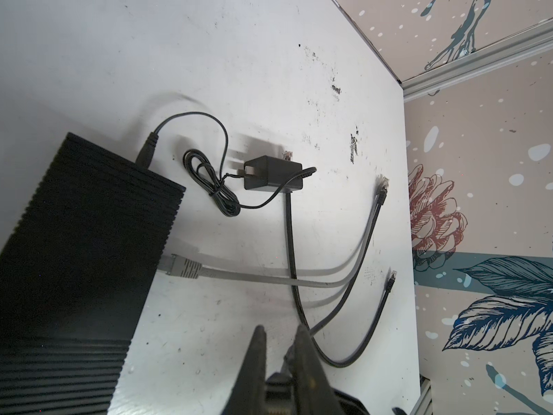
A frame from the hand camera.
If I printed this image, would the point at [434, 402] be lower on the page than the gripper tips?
yes
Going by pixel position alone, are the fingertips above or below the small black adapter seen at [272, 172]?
below
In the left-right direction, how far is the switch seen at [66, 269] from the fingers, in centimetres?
10.3 cm to the left
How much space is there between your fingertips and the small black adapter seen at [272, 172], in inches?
5.3 in
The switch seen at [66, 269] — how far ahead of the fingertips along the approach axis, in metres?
0.028 m
